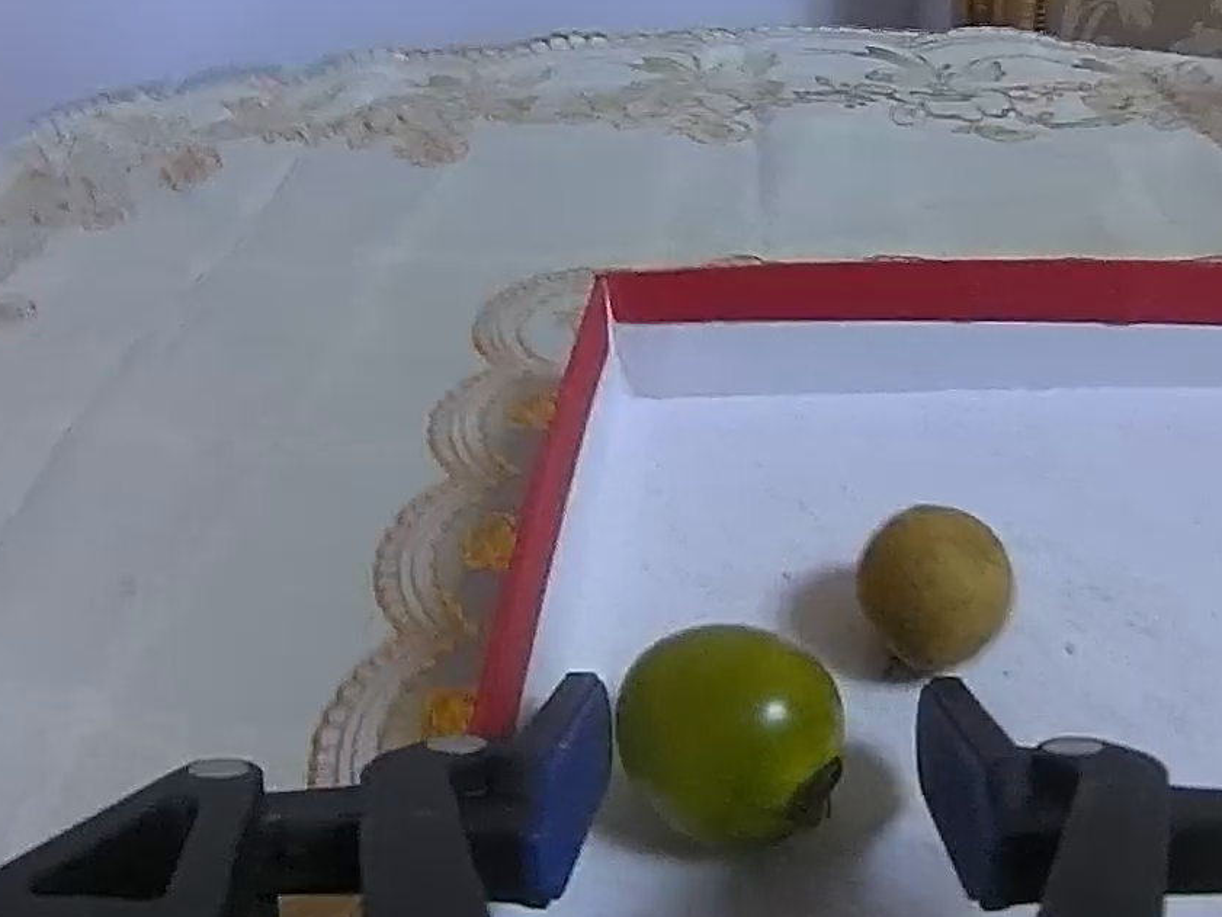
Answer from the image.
[request] Any idea how wide the tan round fruit @ x=936, y=590 is?
[reply] The tan round fruit @ x=936, y=590 is roughly 1.1 inches across.
[request] How far back from the lens is the red tray @ x=1086, y=292?
[reply] The depth at the red tray @ x=1086, y=292 is 10.1 inches.
[request] Find the real distance, not the image one, between the green tomato @ x=733, y=734 and the red tray @ x=1086, y=292.
[reply] Taking depth into account, the green tomato @ x=733, y=734 and the red tray @ x=1086, y=292 are 6.2 inches apart.
